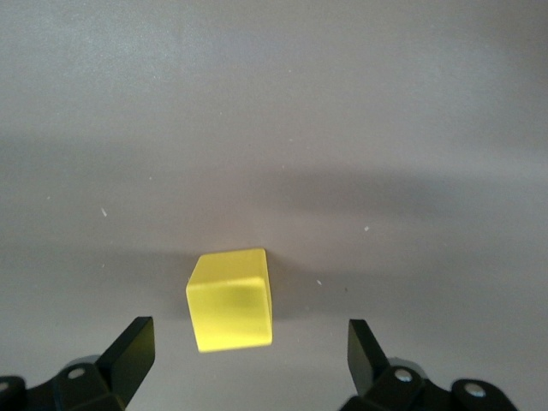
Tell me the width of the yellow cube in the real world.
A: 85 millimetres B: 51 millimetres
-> B
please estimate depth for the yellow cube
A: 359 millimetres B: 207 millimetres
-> B
